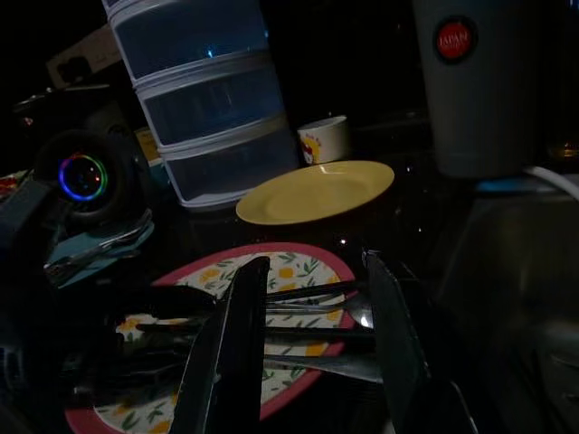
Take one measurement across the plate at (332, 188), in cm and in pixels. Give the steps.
Real size ~ 21.0 cm
Edges: (237, 212), (393, 173)
Size in the image = sqrt((393 - 237)**2 + (212 - 173)**2) = 161 px
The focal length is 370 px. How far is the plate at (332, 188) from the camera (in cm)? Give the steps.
Distance = focal length * real size / size in the image = 370 * 21.0 / 161 = 48.3 cm
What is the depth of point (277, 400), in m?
0.187
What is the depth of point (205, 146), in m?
0.552
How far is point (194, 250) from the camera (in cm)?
45.2
